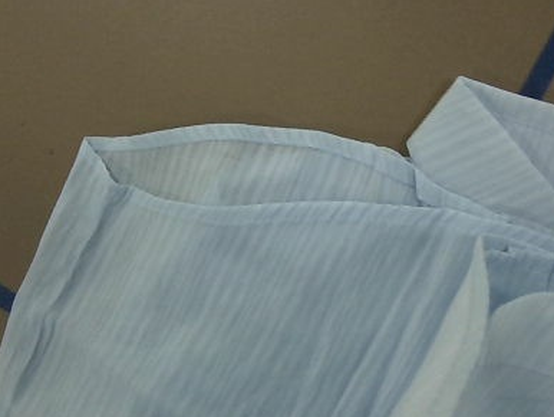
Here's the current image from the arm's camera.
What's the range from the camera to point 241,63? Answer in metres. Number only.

0.308

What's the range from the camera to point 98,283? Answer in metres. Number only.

0.321

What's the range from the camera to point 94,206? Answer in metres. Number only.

0.323

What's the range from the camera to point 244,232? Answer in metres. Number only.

0.305

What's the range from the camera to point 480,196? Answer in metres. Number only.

0.286

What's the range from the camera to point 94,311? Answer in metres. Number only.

0.321

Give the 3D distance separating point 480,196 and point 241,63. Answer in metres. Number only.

0.124

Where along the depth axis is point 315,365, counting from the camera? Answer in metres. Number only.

0.300

